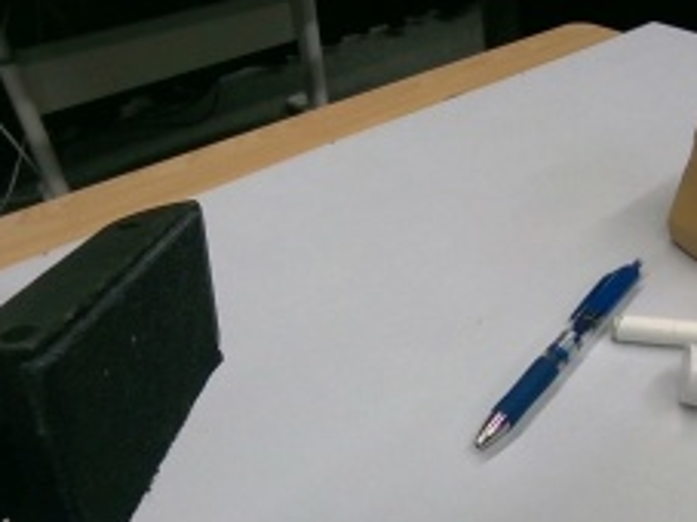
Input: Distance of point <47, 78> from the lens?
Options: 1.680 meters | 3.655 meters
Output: 1.680 meters
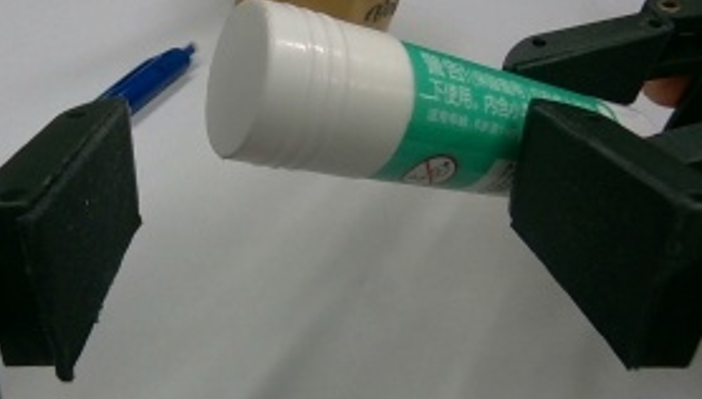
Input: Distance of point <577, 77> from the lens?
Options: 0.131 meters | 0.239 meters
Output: 0.131 meters
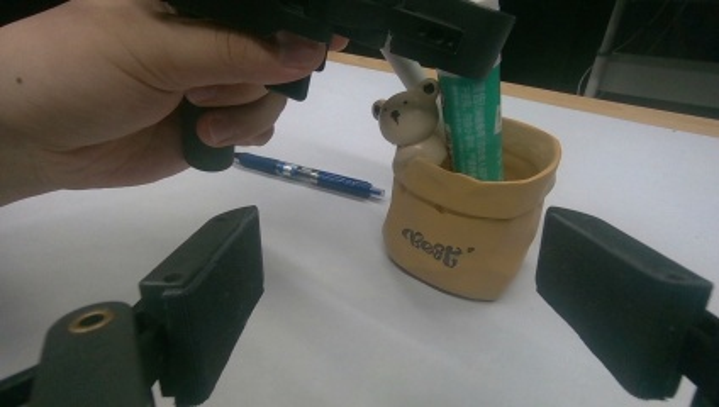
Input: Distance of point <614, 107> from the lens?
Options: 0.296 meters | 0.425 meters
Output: 0.425 meters
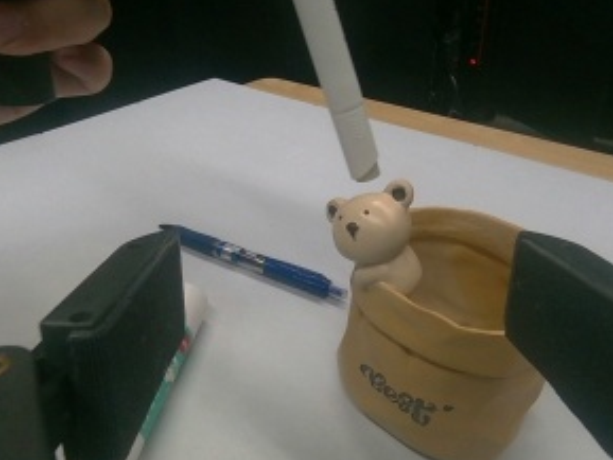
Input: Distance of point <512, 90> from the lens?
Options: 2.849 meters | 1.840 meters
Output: 1.840 meters
